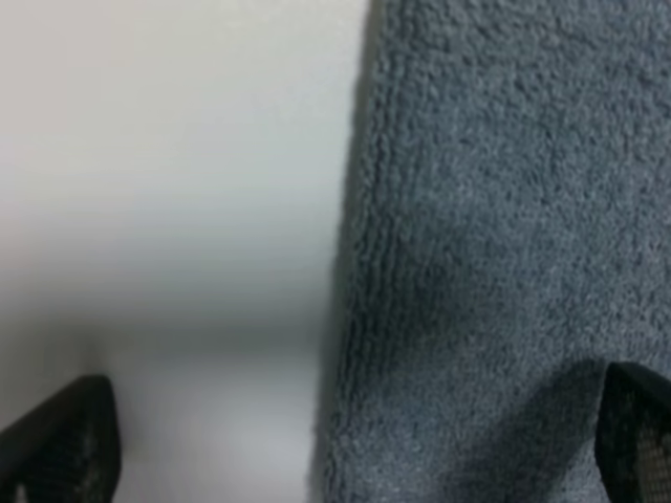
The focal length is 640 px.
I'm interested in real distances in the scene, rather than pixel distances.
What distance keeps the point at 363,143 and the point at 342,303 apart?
1.19 inches

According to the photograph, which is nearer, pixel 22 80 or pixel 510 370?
pixel 22 80

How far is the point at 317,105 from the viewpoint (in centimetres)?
10.3

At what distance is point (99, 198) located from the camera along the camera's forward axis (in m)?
0.105

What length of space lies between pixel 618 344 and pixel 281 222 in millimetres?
70

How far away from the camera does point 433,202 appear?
110 mm

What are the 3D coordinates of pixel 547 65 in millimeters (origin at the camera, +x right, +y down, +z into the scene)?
(34, -30, 104)

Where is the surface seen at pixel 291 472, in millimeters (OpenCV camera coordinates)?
(-10, 45, 132)

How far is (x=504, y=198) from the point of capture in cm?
11.2

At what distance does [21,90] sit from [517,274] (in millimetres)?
88

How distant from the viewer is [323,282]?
116mm

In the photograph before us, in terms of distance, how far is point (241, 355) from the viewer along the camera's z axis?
0.120 meters

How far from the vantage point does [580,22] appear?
0.332 feet

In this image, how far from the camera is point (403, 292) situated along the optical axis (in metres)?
0.116

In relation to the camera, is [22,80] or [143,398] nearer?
[22,80]

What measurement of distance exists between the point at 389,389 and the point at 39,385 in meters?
0.064

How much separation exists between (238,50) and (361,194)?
30 millimetres

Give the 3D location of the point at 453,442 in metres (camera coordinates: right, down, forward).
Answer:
(0.023, 0.038, 0.130)

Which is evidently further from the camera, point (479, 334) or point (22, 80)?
point (479, 334)

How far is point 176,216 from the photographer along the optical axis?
0.108 meters
